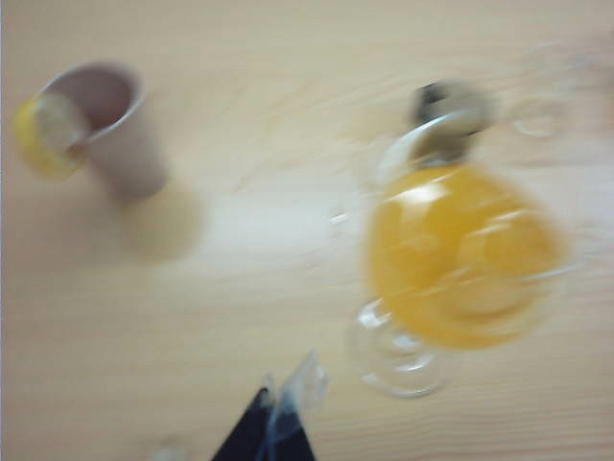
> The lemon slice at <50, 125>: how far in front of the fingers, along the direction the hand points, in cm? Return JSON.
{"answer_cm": 21.7}
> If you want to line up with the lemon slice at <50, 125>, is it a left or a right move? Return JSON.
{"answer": "left"}
